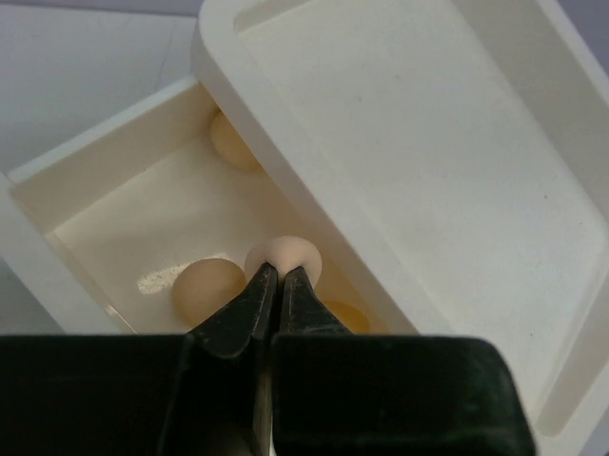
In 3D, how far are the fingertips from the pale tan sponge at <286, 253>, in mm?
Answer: 10
